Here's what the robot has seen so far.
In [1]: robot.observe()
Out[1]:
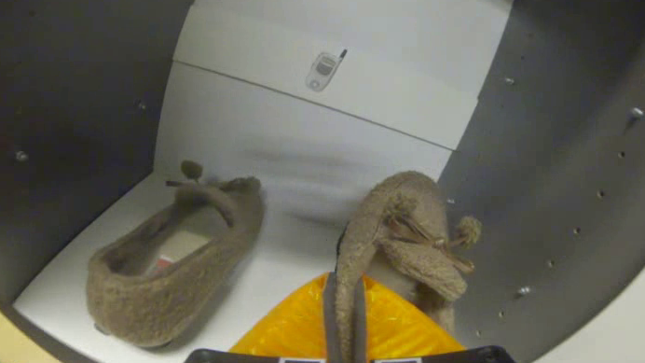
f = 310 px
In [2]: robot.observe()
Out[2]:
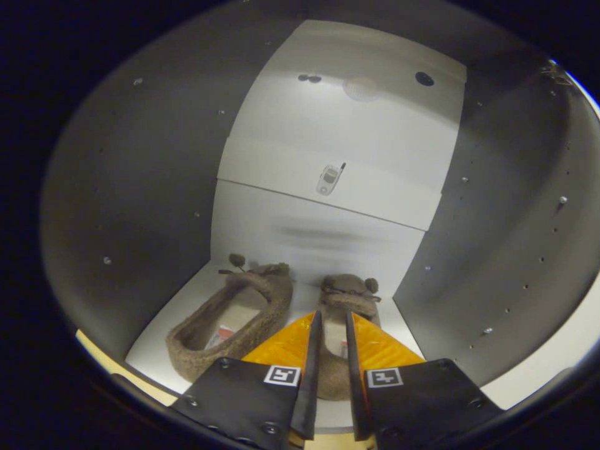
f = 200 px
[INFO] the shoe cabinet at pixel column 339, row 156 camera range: 28.3 cm
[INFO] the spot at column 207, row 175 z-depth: 25.6 cm
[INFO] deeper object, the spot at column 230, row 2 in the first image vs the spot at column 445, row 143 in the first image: The spot at column 445, row 143 in the first image
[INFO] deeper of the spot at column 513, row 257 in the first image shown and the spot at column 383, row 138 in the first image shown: The spot at column 383, row 138 in the first image shown
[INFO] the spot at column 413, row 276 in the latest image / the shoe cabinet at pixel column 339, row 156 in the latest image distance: 25.2 cm
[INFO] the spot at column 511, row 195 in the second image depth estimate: 12.4 cm
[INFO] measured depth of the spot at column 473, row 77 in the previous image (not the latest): 31.0 cm
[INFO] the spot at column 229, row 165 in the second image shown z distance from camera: 29.8 cm
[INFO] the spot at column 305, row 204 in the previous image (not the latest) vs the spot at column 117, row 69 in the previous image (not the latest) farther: The spot at column 305, row 204 in the previous image (not the latest)
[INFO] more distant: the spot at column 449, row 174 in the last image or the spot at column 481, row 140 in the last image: The spot at column 449, row 174 in the last image
